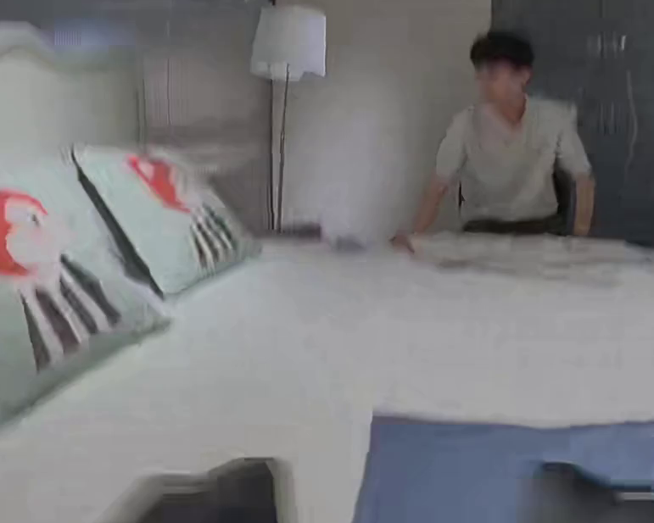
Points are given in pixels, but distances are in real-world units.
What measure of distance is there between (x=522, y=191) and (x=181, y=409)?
142.8 cm

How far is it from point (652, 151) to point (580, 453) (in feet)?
9.527

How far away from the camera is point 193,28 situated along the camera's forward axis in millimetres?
2013

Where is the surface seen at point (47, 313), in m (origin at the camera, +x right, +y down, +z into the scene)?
(-0.405, 0.073, 0.629)

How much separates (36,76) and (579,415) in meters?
1.418

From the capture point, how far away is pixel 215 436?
1.735ft

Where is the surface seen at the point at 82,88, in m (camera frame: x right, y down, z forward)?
(-0.747, -0.506, 1.288)

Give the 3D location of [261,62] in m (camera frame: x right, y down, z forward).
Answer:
(-0.338, -0.955, 2.206)

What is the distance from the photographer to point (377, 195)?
9.842ft

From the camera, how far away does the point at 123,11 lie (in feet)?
4.963

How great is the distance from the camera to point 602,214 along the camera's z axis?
2.716 m

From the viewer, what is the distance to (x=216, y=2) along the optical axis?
2.192 meters

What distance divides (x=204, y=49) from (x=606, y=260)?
1956mm

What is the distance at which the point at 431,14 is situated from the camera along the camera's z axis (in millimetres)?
2670

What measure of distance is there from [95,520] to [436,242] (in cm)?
112.7

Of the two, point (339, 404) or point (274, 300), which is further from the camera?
point (274, 300)

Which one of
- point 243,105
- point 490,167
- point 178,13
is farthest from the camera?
point 243,105

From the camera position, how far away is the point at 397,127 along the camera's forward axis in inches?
113.42

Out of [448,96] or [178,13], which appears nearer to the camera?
[178,13]

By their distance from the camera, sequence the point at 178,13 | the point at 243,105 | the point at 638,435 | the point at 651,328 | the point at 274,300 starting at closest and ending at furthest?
the point at 638,435 → the point at 651,328 → the point at 274,300 → the point at 178,13 → the point at 243,105

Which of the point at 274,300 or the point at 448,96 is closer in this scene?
the point at 274,300

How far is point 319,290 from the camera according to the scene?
1038mm

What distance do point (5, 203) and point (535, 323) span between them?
0.923 m
